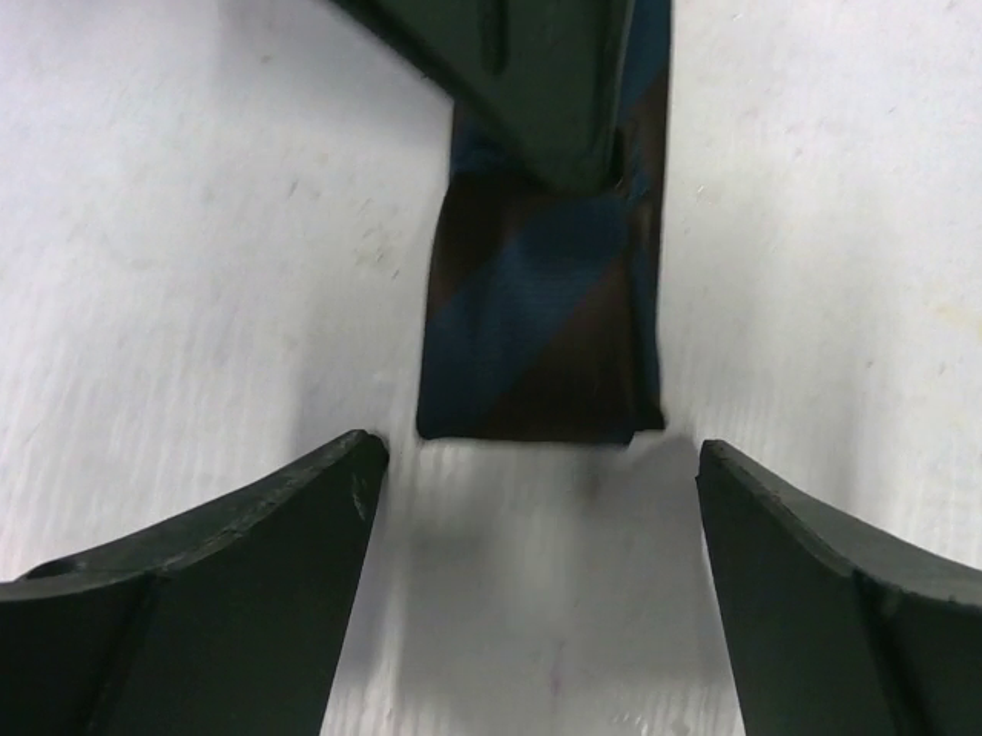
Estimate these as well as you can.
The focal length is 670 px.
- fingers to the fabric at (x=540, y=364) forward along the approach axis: 1.0 cm.
